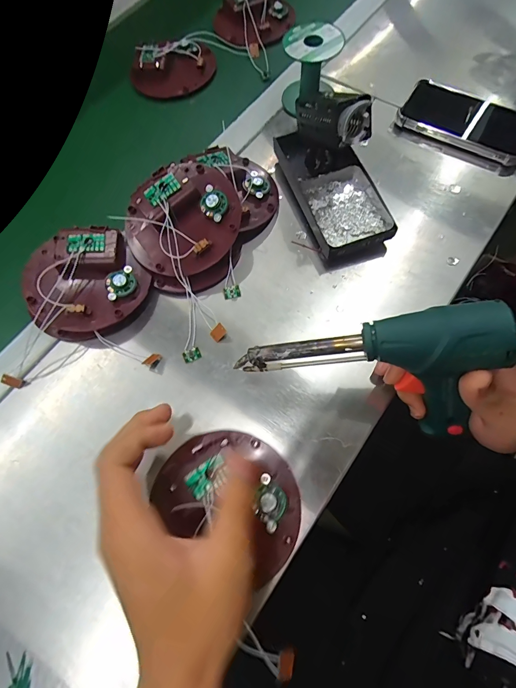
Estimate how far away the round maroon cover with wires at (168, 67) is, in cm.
47.7
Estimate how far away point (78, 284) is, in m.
0.323
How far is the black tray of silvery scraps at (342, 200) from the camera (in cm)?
37.3
